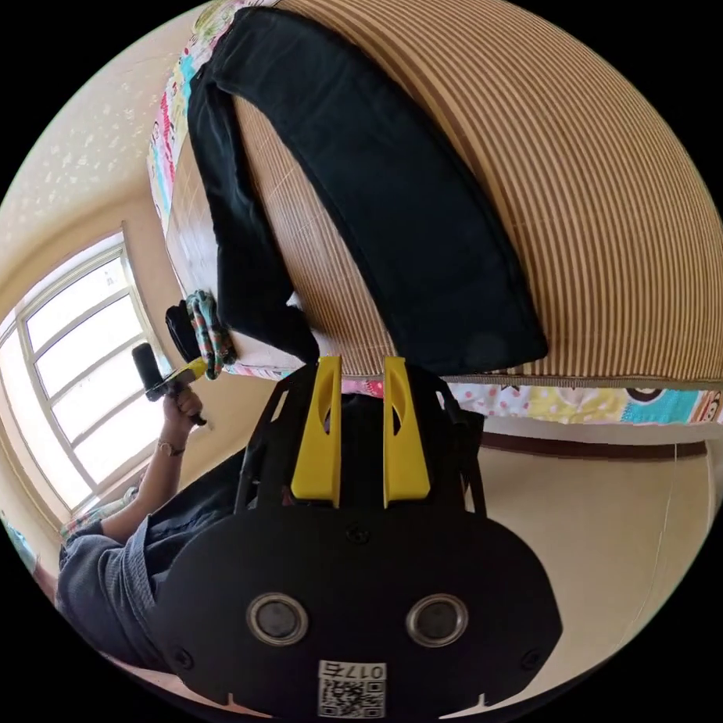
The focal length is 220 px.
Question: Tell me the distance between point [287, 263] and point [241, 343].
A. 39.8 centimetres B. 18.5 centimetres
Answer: A

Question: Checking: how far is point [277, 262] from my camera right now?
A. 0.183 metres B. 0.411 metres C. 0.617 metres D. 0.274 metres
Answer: D

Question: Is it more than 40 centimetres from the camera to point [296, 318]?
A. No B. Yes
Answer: A

